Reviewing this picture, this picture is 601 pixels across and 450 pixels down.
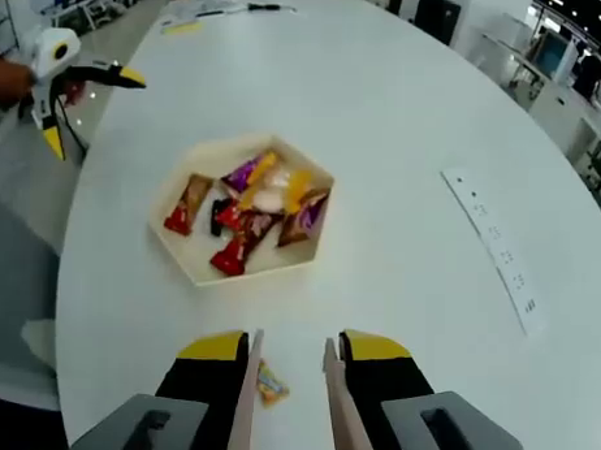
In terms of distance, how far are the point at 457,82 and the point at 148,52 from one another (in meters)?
0.92

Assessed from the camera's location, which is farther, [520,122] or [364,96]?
[520,122]

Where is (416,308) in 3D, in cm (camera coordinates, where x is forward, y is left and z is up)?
(27.8, -12.9, -9.4)

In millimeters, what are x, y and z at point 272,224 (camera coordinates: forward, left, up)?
(307, 31, 1)

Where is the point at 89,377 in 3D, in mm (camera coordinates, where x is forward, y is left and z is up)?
(194, 223, -167)

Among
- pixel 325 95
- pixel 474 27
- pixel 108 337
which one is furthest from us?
pixel 474 27

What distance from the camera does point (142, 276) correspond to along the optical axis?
10.58 inches

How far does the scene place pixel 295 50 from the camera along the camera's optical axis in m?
0.62

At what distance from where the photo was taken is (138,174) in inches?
13.66

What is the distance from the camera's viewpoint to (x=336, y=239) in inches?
12.55

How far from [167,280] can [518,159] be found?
2.296ft

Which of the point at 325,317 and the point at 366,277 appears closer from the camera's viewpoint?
the point at 325,317

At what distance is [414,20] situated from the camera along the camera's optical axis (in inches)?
77.89

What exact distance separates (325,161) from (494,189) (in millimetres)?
311

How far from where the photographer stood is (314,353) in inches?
9.70

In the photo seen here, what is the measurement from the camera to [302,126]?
42.9cm

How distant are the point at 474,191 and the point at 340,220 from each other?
24.7 cm

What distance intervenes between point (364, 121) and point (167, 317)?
1.407 feet

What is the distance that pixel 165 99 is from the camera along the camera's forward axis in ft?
1.50

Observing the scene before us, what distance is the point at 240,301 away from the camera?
0.27m

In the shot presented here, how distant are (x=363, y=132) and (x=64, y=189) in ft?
1.69

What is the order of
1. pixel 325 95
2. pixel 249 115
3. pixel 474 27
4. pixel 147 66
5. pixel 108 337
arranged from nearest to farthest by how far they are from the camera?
pixel 108 337 < pixel 249 115 < pixel 325 95 < pixel 147 66 < pixel 474 27

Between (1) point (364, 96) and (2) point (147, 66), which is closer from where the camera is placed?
(1) point (364, 96)
